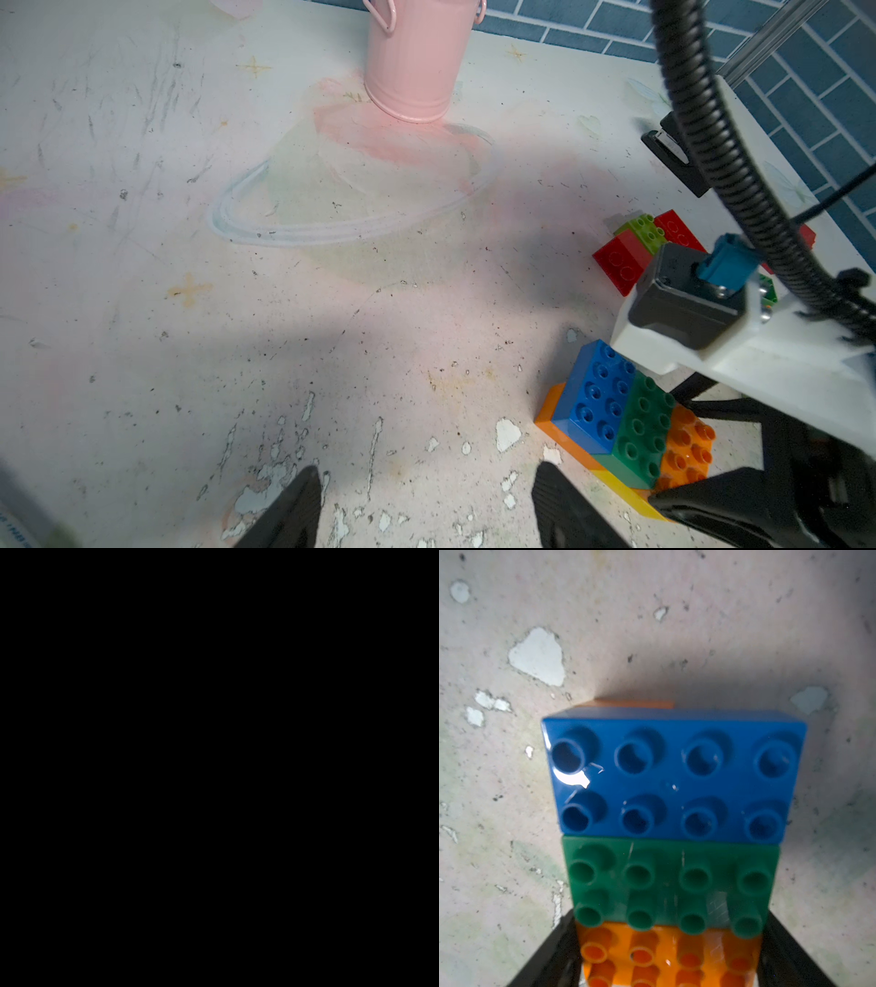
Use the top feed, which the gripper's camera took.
The gap from the gripper tips to the yellow brick at (616, 487) is around 18.5 centimetres.
